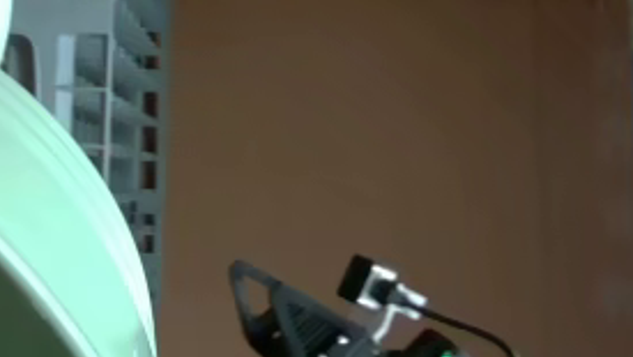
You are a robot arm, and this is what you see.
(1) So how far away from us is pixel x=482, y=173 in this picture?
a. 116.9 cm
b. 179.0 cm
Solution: a
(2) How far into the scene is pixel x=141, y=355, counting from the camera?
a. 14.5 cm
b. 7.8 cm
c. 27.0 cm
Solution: b
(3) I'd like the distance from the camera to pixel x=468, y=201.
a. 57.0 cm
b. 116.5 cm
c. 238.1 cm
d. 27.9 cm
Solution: b
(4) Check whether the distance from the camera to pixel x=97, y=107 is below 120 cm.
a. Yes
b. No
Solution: a
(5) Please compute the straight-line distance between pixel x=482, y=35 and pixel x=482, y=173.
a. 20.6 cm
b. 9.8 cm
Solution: a
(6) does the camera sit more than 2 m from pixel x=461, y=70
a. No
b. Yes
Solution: a
